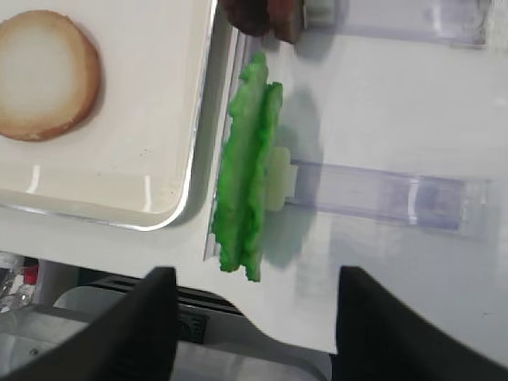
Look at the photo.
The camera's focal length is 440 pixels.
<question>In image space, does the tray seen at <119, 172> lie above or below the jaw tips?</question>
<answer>above</answer>
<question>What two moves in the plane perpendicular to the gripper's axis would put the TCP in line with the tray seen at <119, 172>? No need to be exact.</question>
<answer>left 10 cm, then down 3 cm</answer>
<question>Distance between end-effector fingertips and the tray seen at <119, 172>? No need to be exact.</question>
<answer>24 cm</answer>
